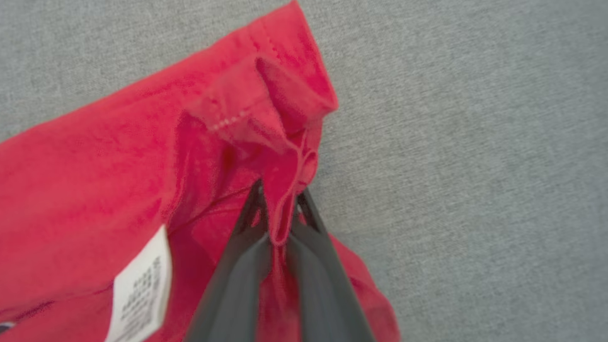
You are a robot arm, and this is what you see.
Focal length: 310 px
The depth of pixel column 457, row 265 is 14.2 cm.
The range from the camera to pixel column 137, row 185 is 13.1 cm.
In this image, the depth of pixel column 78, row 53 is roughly 13.8 cm.
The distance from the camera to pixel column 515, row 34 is 15.7 cm.
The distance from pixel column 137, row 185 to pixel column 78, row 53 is 7.5 cm.
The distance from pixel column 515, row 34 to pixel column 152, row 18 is 17.7 cm.
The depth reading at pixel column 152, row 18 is 14.4 cm.
